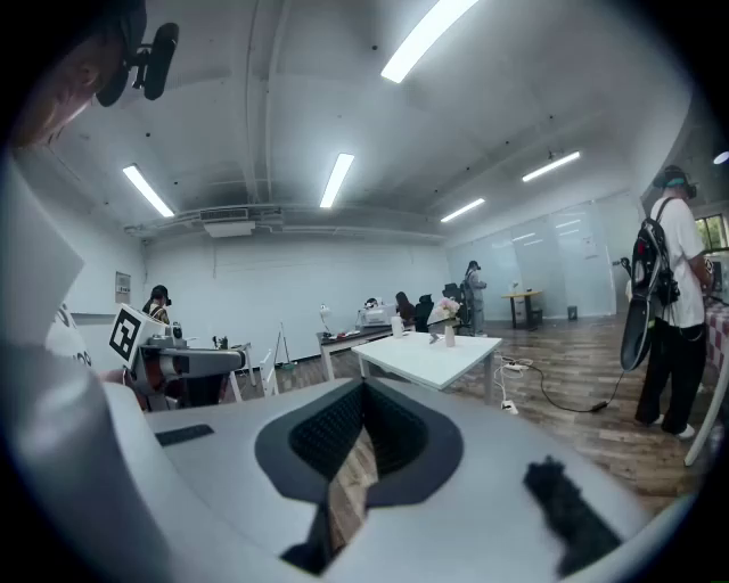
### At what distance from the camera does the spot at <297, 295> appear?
3608 millimeters

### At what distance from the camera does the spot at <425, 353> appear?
958 millimeters

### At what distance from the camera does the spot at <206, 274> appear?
2817 millimeters

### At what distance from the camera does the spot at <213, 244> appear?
2933 millimeters

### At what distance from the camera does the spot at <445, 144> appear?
2498 millimeters

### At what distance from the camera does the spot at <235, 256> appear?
3131 millimeters

